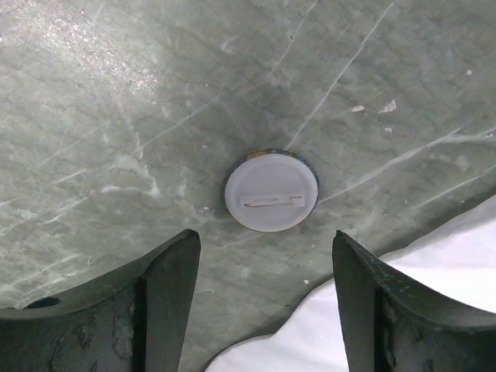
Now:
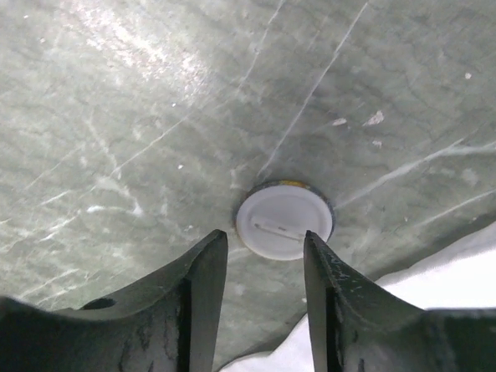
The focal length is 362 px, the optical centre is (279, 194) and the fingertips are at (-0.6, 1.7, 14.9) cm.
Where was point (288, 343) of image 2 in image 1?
[289, 327]
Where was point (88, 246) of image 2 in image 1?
[96, 228]
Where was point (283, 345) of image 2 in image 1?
[283, 329]
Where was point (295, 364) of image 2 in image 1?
[294, 347]
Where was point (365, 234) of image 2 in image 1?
[369, 215]
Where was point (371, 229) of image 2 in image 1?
[374, 211]
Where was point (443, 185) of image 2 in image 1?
[440, 170]
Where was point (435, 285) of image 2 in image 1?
[431, 260]
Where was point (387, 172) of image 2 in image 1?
[394, 157]
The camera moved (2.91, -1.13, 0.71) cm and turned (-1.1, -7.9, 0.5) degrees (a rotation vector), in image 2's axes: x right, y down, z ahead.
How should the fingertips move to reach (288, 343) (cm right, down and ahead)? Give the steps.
In image 1: (289, 327)
Lens distortion: small
With the camera's turn undone = (289, 327) rotated by (1.1, 7.9, -0.5) degrees = (340, 321)
Parallax in x = 340 − 288 = 52 px
Pixels from centre = 340 − 279 = 61 px
Depth = (focal length × move right − pixels from centre × move ahead) ÷ parallax = (362 × 2.91 − 61 × 0.71) ÷ 52 = (1053.42 − 43.31) ÷ 52 = 1010.11 ÷ 52 = 19.4 cm
Right of the camera = (x − centre x) × depth ÷ focal length = (288 − 279) × 19.4 ÷ 362 = 0.5 cm
Down from the camera = (y − centre y) × depth ÷ focal length = (343 − 194) × 19.4 ÷ 362 = 8.0 cm
From the fingertips = (right, down, depth) − fingertips = (0.5, 8.0, 19.4) − (-0.6, 1.7, 14.9) = (1.1, 6.3, 4.5) cm
Would the fingertips close on that exact spot? no
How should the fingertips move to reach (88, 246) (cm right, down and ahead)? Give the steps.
In image 1: (96, 228)
Lens distortion: small
With the camera's turn undone = (96, 228) rotated by (1.1, 7.9, -0.5) degrees = (155, 221)
Parallax in x = 155 − 88 = 67 px
Pixels from centre = 155 − 279 = -124 px
Depth = (focal length × move right − pixels from centre × move ahead) ÷ parallax = (362 × 2.91 − (-124) × 0.71) ÷ 67 = (1053.42 − (-88.04)) ÷ 67 = 1141.46 ÷ 67 = 17.0 cm
Right of the camera = (x − centre x) × depth ÷ focal length = (88 − 279) × 17.0 ÷ 362 = -9.0 cm
Down from the camera = (y − centre y) × depth ÷ focal length = (246 − 194) × 17.0 ÷ 362 = 2.4 cm
From the fingertips = (right, down, depth) − fingertips = (-9.0, 2.4, 17.0) − (-0.6, 1.7, 14.9) = (-8.4, 0.7, 2.1) cm
Would the fingertips close on that exact spot? no
